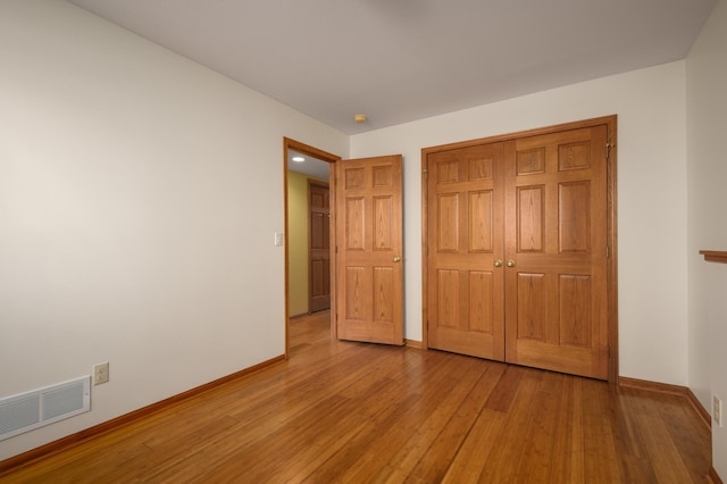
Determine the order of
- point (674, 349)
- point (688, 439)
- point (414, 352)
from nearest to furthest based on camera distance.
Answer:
point (688, 439) < point (674, 349) < point (414, 352)

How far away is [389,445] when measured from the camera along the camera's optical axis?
1.79 metres

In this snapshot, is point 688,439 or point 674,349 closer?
point 688,439

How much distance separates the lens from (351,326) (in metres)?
3.73

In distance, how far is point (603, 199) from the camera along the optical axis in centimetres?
259

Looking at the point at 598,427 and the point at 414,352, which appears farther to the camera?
the point at 414,352

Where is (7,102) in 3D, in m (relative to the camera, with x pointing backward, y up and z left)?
(-1.62, 0.69, 1.77)

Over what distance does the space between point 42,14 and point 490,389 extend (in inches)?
143

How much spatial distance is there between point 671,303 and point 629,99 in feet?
5.22

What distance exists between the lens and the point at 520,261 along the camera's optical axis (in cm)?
294

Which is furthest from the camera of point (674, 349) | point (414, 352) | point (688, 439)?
point (414, 352)

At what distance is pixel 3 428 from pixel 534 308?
354 centimetres

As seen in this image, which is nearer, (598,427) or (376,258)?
(598,427)

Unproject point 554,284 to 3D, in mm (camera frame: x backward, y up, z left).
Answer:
(-2793, -366, -1645)

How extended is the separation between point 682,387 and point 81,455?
3.87 meters

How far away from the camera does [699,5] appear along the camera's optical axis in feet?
6.01

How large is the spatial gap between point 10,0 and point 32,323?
163 centimetres

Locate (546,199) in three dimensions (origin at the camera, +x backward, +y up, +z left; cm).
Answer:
(-281, 37, -159)

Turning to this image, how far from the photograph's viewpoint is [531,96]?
294 cm

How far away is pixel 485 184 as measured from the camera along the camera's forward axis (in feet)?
10.2

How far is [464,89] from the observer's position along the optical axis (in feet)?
9.35

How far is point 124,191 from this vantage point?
6.72ft

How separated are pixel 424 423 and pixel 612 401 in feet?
4.57
